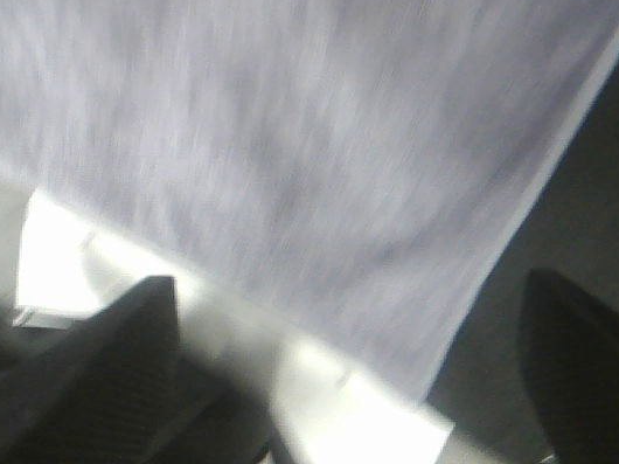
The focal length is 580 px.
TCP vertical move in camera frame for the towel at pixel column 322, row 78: up
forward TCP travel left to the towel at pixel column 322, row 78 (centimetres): 13.8
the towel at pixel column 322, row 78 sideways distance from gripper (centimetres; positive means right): -0.7
